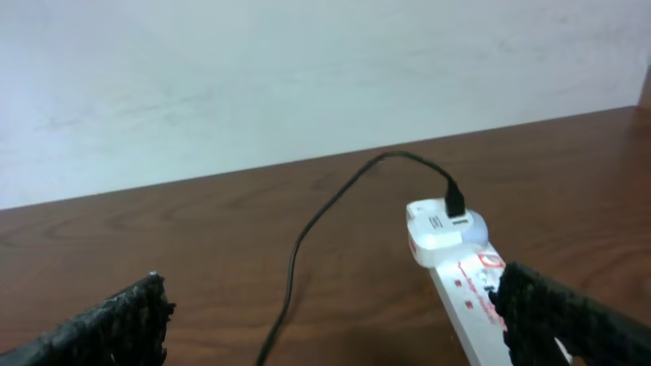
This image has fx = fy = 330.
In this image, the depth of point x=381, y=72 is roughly 52.6 cm.
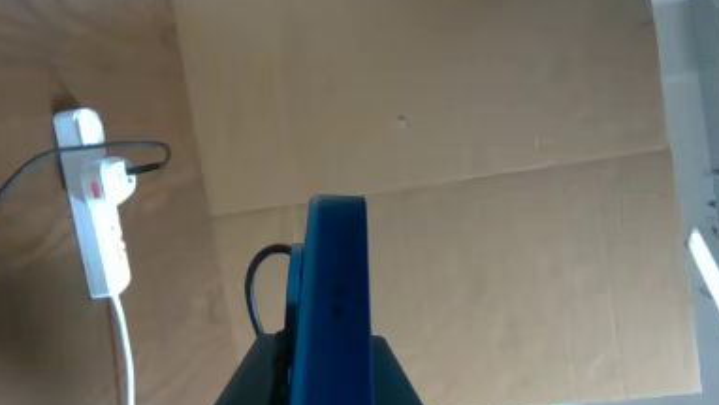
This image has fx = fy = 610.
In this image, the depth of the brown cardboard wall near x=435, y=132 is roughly 100.8 cm.
